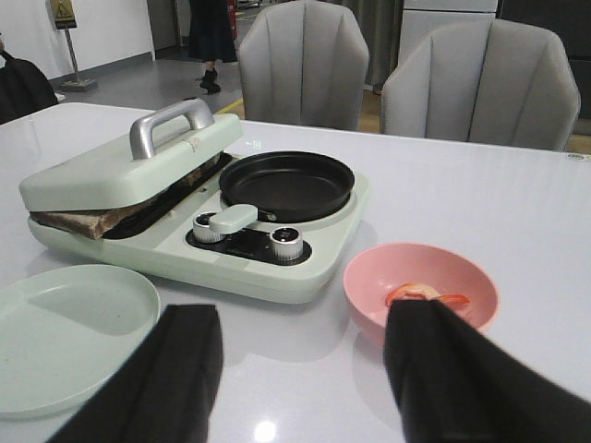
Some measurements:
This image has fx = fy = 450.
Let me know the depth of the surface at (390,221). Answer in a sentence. The distance between the lens and the surface at (390,221) is 61.2 centimetres.
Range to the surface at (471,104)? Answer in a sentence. The surface at (471,104) has a depth from the camera of 127.0 centimetres.
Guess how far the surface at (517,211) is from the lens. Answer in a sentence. Along the camera's viewing axis, the surface at (517,211) is 63.7 centimetres out.
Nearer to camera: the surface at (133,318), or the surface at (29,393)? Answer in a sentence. Of the surface at (133,318) and the surface at (29,393), the lower depth value goes to the surface at (29,393).
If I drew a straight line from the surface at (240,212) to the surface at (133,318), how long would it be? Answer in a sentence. The surface at (240,212) and the surface at (133,318) are 14.6 centimetres apart.
